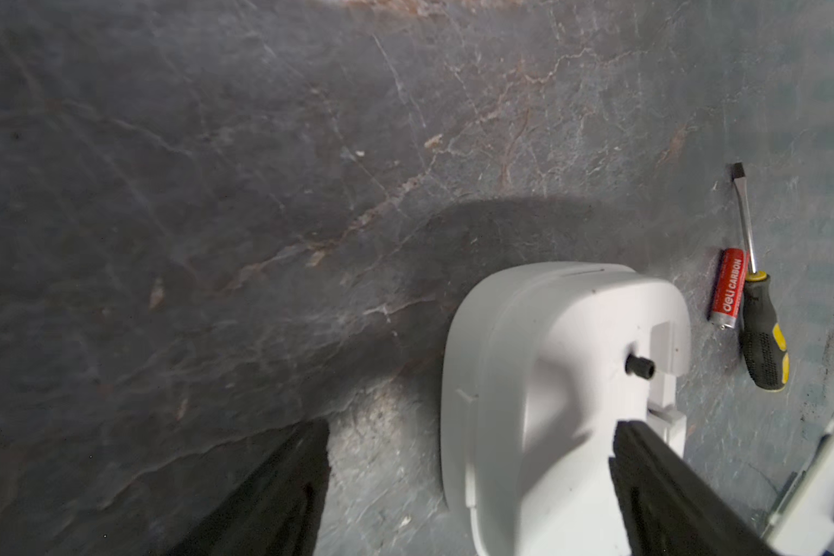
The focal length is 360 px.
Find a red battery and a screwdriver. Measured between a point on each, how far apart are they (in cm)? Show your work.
Red battery: pixel (734, 259), depth ~ 23.3 cm
Screwdriver: pixel (763, 343), depth ~ 25.5 cm
Difference in the image plane ~ 6.7 cm
Depth difference = 25.5 - 23.3 = 2.2 cm
Total distance = sqrt(difference in the image plane**2 + depth difference**2) = sqrt(6.7**2 + 2.2**2) = 7.1 cm
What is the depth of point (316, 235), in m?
0.095
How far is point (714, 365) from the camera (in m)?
0.248
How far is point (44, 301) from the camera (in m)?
0.067
